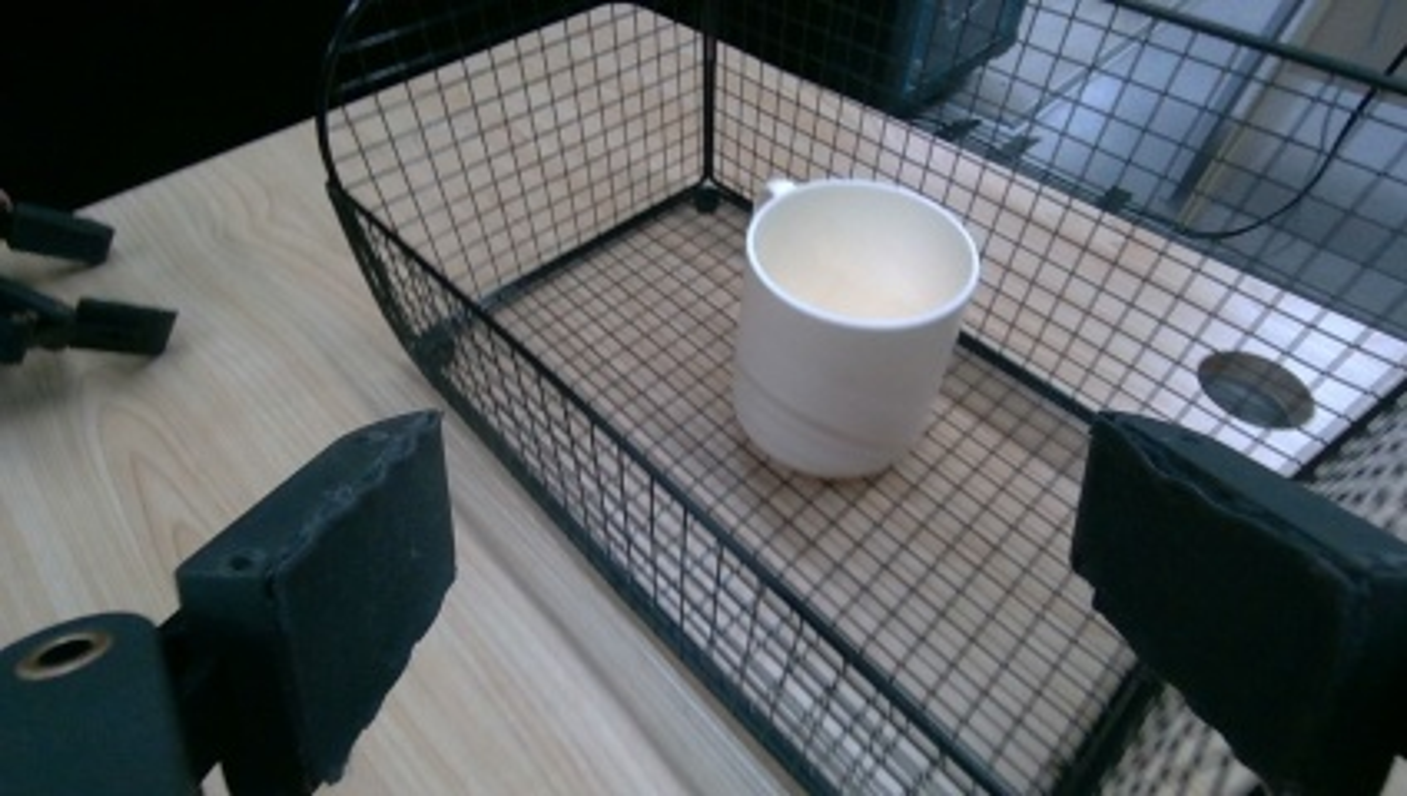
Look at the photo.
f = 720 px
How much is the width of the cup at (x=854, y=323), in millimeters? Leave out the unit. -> 72
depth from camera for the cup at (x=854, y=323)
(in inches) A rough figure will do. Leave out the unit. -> 9
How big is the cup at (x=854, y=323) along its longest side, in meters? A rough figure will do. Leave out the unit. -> 0.11
